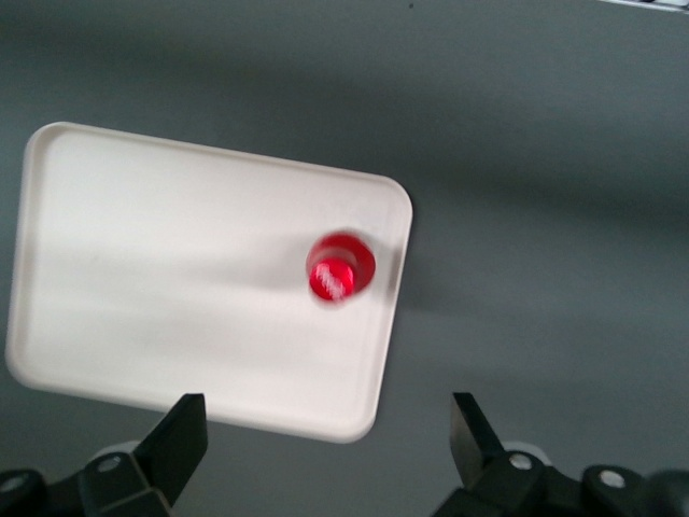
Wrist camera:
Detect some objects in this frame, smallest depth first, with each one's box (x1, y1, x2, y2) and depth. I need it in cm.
red bottle: [307, 232, 376, 303], 29.4 cm
white rectangular tray: [6, 123, 412, 442], 41.9 cm

